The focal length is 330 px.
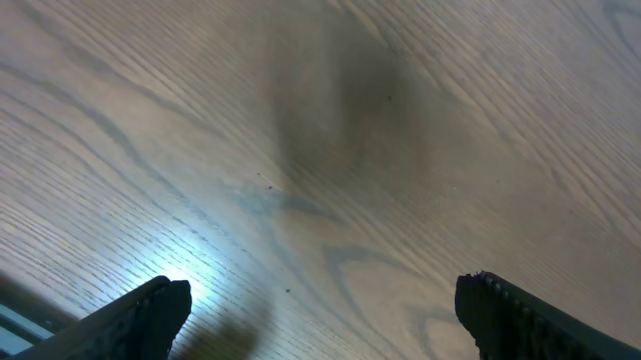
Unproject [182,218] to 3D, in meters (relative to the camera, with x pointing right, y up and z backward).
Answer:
(-0.127, -0.035, -0.294)

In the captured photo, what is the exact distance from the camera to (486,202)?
13.89 inches

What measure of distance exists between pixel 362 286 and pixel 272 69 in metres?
0.231

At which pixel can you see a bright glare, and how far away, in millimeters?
(200, 285), 292 millimeters

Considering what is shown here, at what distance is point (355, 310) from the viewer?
317mm

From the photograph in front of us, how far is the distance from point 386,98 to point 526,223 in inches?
8.27

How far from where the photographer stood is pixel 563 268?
0.364 metres

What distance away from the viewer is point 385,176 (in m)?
0.333

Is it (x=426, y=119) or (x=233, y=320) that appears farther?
(x=426, y=119)

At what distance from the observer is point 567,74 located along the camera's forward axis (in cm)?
39.0

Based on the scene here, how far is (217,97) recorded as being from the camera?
30.8 cm

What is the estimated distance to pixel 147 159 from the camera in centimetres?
29.1

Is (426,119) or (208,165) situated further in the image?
(426,119)

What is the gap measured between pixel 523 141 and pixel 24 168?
0.493 m

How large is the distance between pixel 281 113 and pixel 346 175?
0.088 meters

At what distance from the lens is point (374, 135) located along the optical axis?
1.099ft

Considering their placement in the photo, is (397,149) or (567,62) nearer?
(397,149)

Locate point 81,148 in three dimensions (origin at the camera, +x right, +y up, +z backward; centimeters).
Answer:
(-21.1, 2.8, -28.2)
